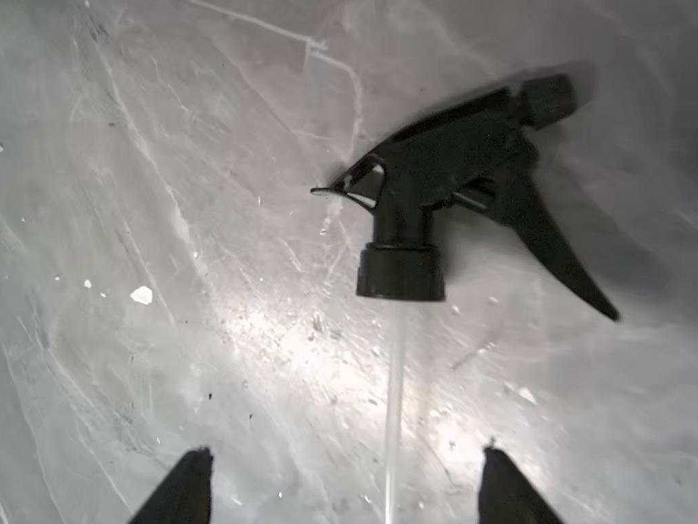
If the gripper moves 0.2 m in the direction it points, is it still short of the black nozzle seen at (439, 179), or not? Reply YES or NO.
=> NO
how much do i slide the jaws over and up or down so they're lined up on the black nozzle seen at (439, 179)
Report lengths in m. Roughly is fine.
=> 0.04 m right and 0.03 m up should do it.
